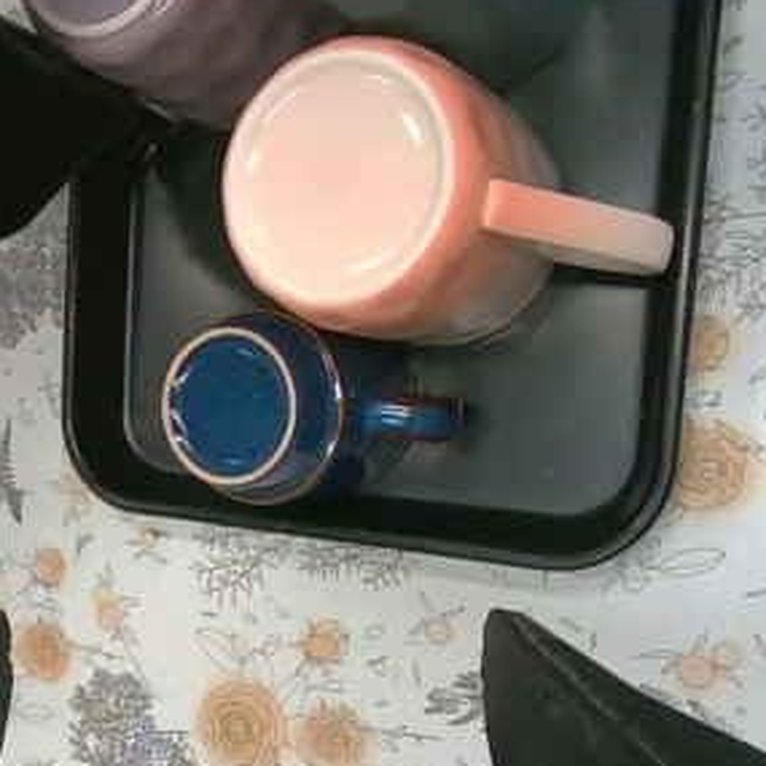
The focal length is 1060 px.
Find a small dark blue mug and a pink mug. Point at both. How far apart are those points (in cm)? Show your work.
Small dark blue mug: pixel (253, 404), depth ≈ 33.0 cm
Pink mug: pixel (374, 192), depth ≈ 29.3 cm
Difference in the image plane ≈ 6.5 cm
Depth difference = 33.0 − 29.3 = 3.7 cm
Total distance = √(difference in the image plane² + depth difference²) = √(6.5² + 3.7²) = 7.5 cm
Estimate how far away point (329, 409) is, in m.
0.331
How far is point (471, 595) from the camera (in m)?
0.382
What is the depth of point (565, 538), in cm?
35.2
